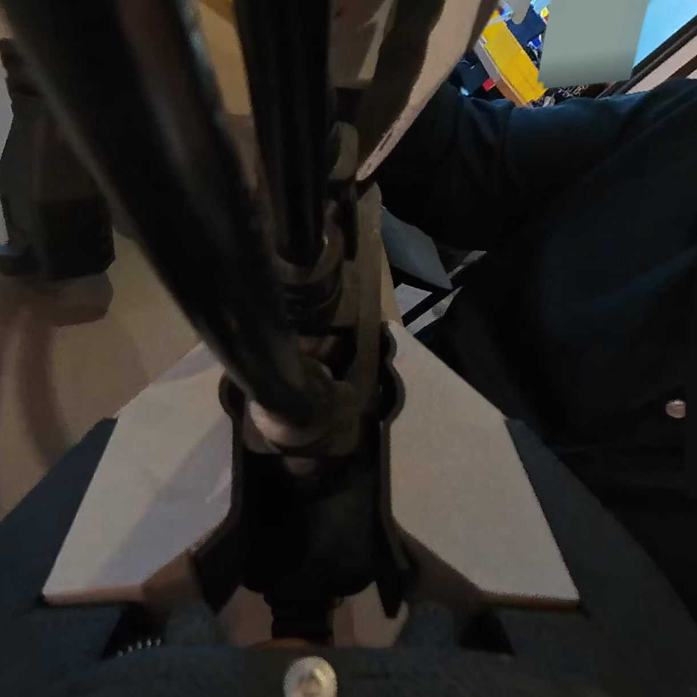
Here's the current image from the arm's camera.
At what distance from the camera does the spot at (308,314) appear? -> Roughly 8.7 centimetres.
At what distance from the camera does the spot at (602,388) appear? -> Roughly 31.6 centimetres.
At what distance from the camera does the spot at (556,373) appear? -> Roughly 33.8 centimetres.
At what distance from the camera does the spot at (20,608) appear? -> Roughly 5.6 centimetres.
